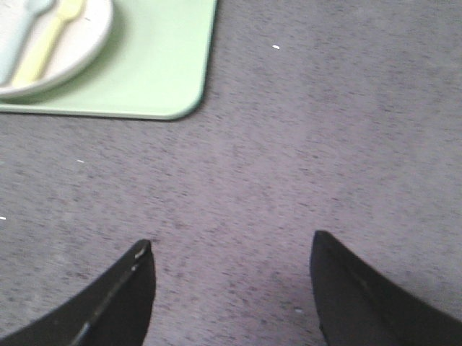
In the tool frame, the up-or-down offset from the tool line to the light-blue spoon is 46 millimetres up.
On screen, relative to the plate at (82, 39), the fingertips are lower.
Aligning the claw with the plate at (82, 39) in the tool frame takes 174 millimetres to the left and 61 millimetres up.
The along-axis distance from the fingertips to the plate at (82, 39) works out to 337 millimetres.
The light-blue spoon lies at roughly 402 millimetres from the camera.
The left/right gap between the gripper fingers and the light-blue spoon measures 249 millimetres to the left.
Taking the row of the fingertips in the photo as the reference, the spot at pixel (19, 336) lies below it.
